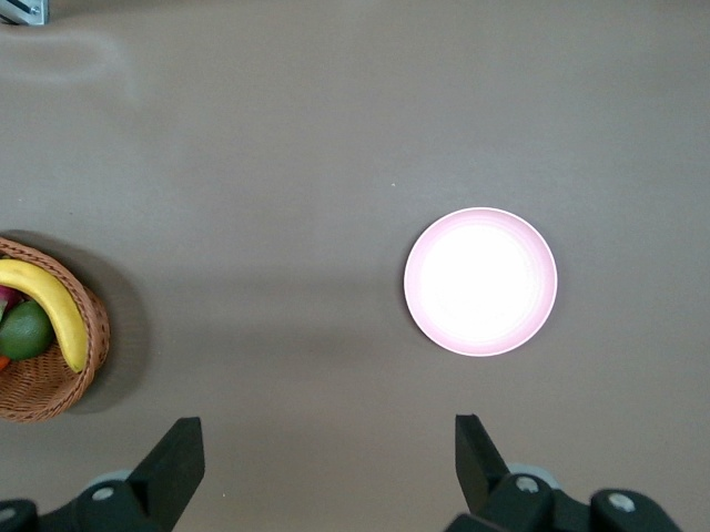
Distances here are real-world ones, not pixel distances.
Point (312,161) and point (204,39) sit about 231 mm from each other.
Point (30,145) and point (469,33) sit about 656 mm from each other.
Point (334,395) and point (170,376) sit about 252 mm from each other.
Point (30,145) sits 638 mm from the camera.
